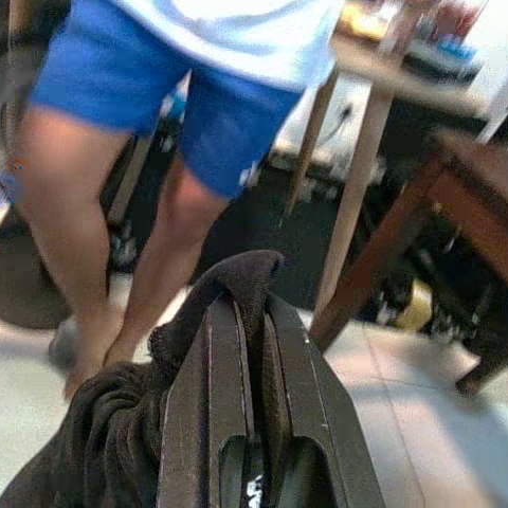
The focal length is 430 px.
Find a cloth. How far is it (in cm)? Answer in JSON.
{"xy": [108, 73], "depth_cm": 51.9}
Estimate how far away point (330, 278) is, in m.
1.05
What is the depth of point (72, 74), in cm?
51.9
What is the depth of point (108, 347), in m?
0.84
